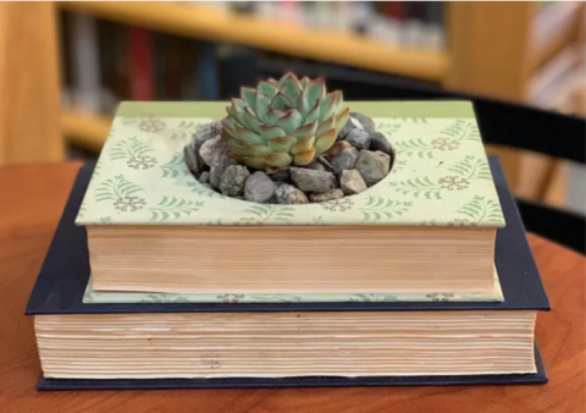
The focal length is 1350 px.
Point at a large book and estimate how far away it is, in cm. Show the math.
Pixel: (283, 328)
Endpoints: (38, 328), (532, 331)
Apparent size = √((532 − 38)² + (331 − 328)²) = 494 px
Real size ≈ 24.8 cm
Distance from the camera = focal length × real size / apparent size = 1350 × 24.8 / 494 = 67.8 cm
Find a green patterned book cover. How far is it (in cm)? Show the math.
Pixel: (402, 197)
Endpoints: (94, 175), (490, 171)
Apparent size = √((490 − 94)² + (175 − 171)²) = 396 px
Real size ≈ 20.3 cm
Distance from the camera = focal length × real size / apparent size = 1350 × 20.3 / 396 = 69.2 cm
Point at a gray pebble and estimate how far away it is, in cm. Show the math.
Pixel: (313, 180)
Endpoints: (291, 175), (336, 185)
Apparent size = √((336 − 291)² + (185 − 175)²) = 46 px
Real size ≈ 2.3 cm
Distance from the camera = focal length × real size / apparent size = 1350 × 2.3 / 46 = 67.5 cm
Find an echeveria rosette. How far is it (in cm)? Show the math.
Pixel: (283, 122)
Endpoints: (228, 136), (348, 108)
Apparent size = √((348 − 228)² + (136 − 108)²) = 123 px
Real size ≈ 6.2 cm
Distance from the camera = focal length × real size / apparent size = 1350 × 6.2 / 123 = 68.0 cm
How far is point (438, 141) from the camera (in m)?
0.74
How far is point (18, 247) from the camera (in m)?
0.81
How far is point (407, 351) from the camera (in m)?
0.68
